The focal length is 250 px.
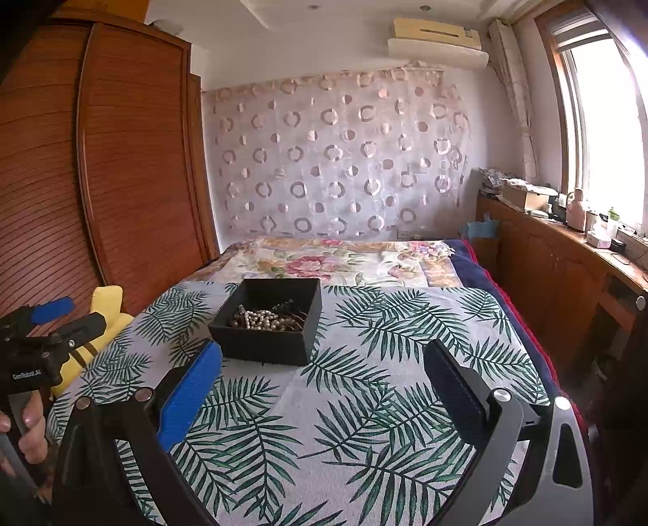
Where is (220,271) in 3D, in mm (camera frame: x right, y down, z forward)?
(-500, -7, 1146)

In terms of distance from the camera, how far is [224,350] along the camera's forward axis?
301mm

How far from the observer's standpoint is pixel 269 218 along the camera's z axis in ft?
7.338

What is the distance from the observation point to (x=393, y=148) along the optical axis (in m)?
1.810

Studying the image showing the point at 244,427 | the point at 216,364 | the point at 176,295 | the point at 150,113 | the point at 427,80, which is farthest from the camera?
the point at 427,80

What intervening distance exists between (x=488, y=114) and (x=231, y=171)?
2.413 meters

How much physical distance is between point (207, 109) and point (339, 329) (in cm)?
247.7

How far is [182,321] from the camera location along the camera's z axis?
0.392 meters

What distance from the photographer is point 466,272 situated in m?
1.050

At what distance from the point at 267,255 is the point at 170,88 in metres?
1.137

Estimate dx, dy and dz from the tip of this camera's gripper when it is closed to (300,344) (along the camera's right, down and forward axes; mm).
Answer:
(-26, 45, 145)

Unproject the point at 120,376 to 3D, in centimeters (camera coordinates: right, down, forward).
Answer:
(-30.6, 15.7, 25.9)

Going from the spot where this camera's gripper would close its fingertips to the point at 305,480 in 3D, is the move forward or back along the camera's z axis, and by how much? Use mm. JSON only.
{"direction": "forward", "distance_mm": 31}

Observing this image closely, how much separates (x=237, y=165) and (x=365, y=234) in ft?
4.359

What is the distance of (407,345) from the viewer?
1.004 feet

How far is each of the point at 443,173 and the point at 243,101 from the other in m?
1.871

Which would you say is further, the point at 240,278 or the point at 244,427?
the point at 240,278

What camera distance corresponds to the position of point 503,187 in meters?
1.416

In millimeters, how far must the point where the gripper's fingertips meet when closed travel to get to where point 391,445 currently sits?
149

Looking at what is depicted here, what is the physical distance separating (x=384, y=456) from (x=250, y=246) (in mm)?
1394

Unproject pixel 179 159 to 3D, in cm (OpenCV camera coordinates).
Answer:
(-77.3, -61.2, 108.0)

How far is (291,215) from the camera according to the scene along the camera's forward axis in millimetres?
2193

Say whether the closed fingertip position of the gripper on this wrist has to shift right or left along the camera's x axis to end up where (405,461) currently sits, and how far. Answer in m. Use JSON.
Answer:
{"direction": "right", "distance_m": 0.073}

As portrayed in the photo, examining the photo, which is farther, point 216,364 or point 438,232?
point 438,232

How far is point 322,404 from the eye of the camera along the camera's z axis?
0.240 metres

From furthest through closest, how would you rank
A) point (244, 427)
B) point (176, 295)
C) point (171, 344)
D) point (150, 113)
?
1. point (150, 113)
2. point (176, 295)
3. point (171, 344)
4. point (244, 427)

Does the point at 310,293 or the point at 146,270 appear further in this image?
the point at 146,270
